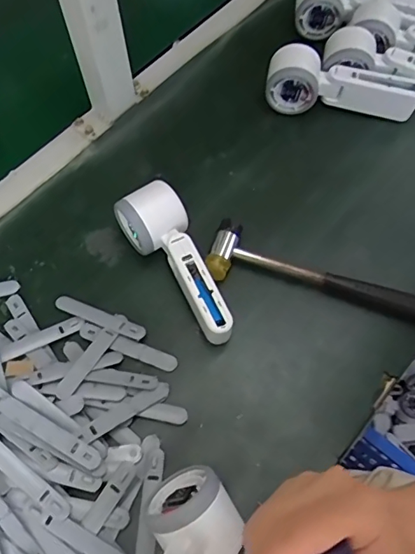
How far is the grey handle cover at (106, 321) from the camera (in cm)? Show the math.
Edges: (55, 300), (145, 334)
Physical size ≈ 9.0 cm
Size in pixels = √((145 − 55)² + (334 − 300)²) = 96 px
Focal length ≈ 470 px
Depth = focal length × physical size ÷ size in pixels = 470 × 9.0 ÷ 96 = 44.1 cm
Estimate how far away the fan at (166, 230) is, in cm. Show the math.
Edges: (137, 189), (225, 343)
Physical size ≈ 16.7 cm
Size in pixels = √((225 − 137)² + (343 − 189)²) = 177 px
Depth = focal length × physical size ÷ size in pixels = 470 × 16.7 ÷ 177 = 44.3 cm
